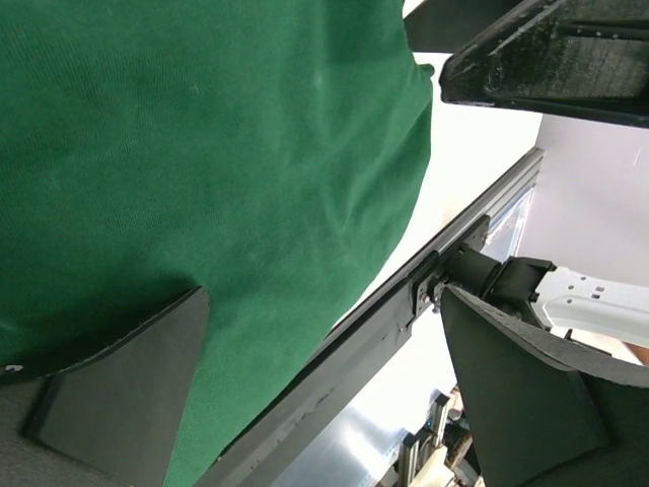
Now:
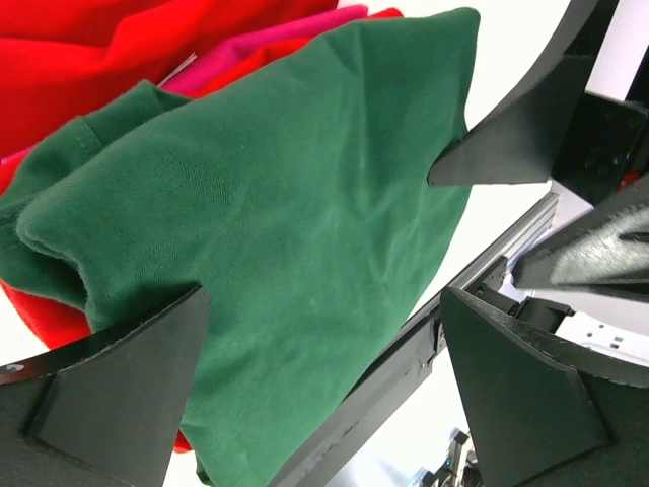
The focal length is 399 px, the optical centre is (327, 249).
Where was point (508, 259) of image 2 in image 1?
[490, 218]
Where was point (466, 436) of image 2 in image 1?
[447, 398]
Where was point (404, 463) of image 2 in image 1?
[385, 422]
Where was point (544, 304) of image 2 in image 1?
[526, 262]
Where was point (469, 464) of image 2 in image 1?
[450, 421]
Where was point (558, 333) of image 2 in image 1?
[539, 293]
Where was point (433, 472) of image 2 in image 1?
[414, 433]
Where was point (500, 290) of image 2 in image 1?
[482, 250]
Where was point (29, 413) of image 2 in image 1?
on the gripper
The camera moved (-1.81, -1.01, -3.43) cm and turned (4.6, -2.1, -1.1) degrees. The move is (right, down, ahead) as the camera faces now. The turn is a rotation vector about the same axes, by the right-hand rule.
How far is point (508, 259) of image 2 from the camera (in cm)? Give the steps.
Match in image 1: (490, 218)
Lens distortion: small
Corrected for the turn = (490, 218) rotated by (-4.6, 2.1, 1.1) degrees = (507, 253)
Shift in y = 253 - 259 = -6 px, too small to triangulate
Depth by eye ≈ 68.6 cm
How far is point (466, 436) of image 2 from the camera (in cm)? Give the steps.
Match in image 1: (447, 398)
Lens distortion: small
Corrected for the turn = (447, 398) rotated by (-4.6, 2.1, 1.1) degrees = (464, 440)
Shift in y = 440 - 436 = 4 px, too small to triangulate
Depth by eye ≈ 92.5 cm
